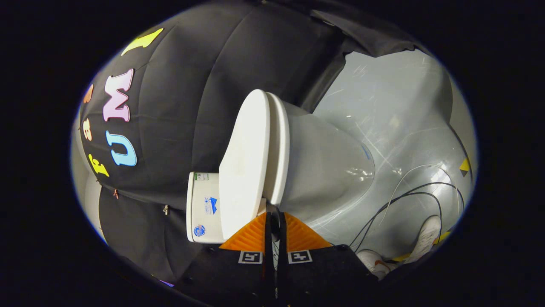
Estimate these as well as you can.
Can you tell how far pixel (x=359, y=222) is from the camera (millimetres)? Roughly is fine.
Around 381 millimeters
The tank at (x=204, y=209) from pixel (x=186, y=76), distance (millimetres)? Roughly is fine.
Around 653 millimeters
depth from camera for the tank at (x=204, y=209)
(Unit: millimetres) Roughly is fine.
Around 447 millimeters
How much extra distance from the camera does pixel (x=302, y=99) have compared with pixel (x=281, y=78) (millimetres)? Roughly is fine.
Around 123 millimeters
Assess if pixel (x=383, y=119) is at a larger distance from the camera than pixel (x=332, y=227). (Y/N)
N
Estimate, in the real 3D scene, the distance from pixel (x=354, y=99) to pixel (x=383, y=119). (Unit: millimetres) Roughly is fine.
Around 185 millimeters
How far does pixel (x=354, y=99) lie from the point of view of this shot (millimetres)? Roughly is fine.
Around 508 millimeters
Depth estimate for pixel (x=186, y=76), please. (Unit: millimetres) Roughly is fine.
Around 412 millimeters
